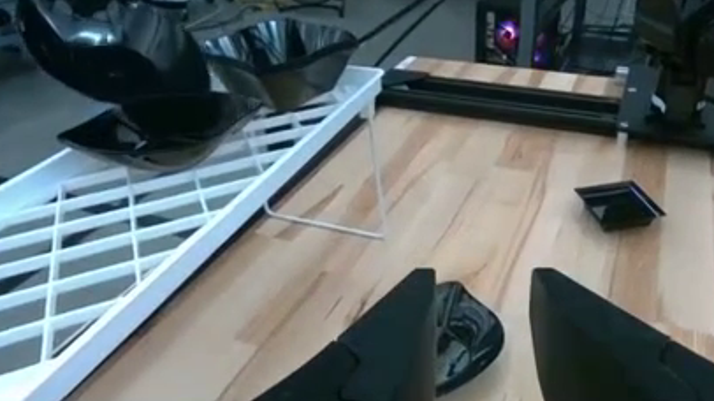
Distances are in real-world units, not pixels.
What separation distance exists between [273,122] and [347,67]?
8.1 centimetres

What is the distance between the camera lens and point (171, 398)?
39.8cm

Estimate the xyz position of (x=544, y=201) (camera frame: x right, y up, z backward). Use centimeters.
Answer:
(18.4, -0.1, -54.0)

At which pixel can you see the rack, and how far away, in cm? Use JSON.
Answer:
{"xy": [248, 141], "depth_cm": 37.8}

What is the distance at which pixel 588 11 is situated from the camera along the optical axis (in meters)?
2.90

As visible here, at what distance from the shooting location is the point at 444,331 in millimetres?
375

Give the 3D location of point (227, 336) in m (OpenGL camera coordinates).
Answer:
(-0.094, -0.101, -0.439)

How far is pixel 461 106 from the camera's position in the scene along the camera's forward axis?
716mm

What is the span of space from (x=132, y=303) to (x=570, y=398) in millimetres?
207

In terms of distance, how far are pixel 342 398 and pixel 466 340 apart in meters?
0.32

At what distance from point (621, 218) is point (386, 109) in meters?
0.36

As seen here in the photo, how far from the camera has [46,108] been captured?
125.26 inches

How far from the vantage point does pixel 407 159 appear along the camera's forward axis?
0.64 meters

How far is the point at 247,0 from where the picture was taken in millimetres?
4245

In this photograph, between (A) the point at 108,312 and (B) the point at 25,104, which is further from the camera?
(B) the point at 25,104

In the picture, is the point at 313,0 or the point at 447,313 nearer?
the point at 447,313

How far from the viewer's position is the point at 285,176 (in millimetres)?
341
